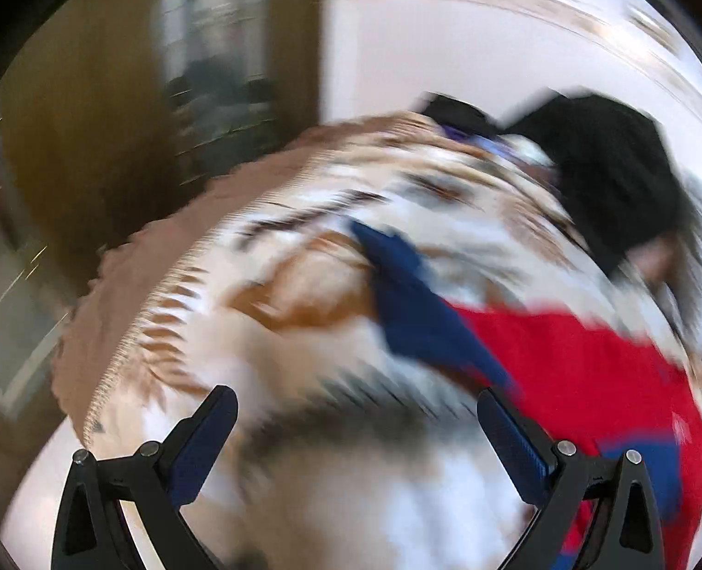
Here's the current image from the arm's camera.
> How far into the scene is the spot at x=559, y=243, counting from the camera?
Approximately 36.2 cm.
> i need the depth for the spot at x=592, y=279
I'd say 31.9 cm.
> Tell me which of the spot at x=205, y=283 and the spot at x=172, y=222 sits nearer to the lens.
The closer one is the spot at x=205, y=283.
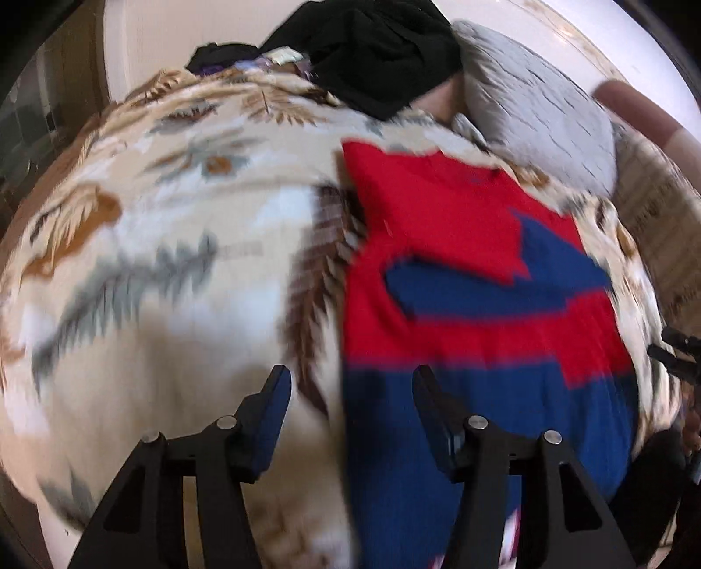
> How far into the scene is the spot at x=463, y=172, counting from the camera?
Approximately 34.7 cm.
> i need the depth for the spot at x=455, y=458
I'd say 6.7 cm.
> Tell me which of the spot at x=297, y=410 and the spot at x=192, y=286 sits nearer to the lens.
The closer one is the spot at x=297, y=410.
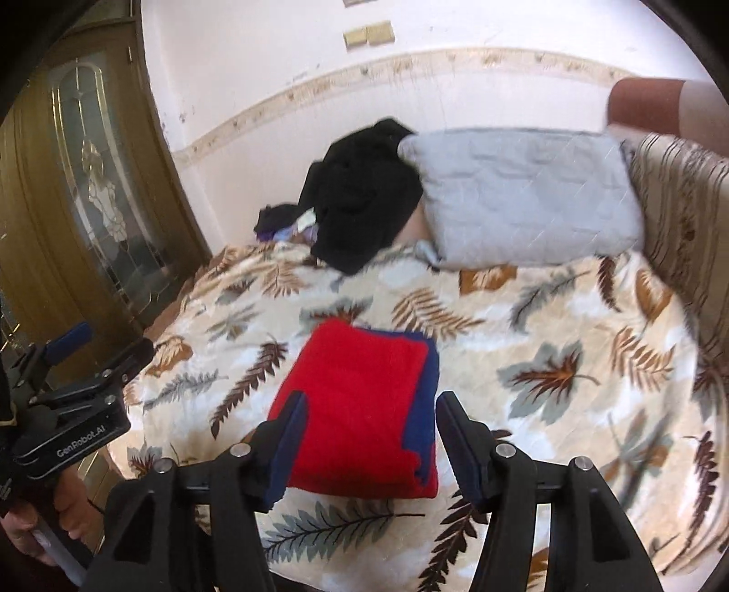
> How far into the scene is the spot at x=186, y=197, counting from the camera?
Approximately 108.3 cm.
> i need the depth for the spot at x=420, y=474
I'd say 22.6 cm.
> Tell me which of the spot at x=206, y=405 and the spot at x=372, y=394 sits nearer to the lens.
The closer one is the spot at x=372, y=394.
